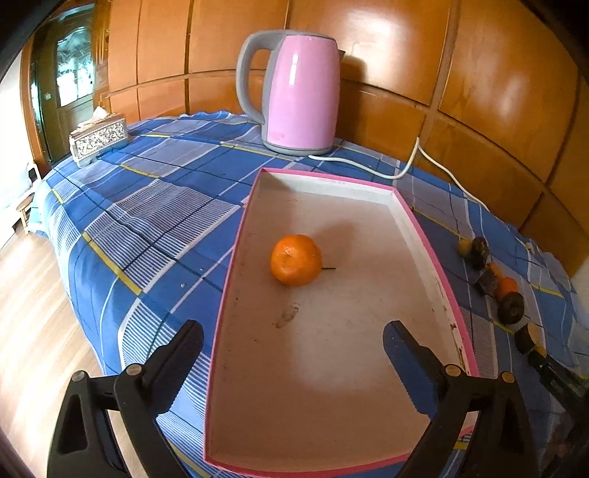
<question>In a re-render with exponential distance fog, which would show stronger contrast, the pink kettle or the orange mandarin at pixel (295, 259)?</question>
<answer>the orange mandarin</answer>
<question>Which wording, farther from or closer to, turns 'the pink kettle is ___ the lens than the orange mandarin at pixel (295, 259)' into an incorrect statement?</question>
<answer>closer to</answer>
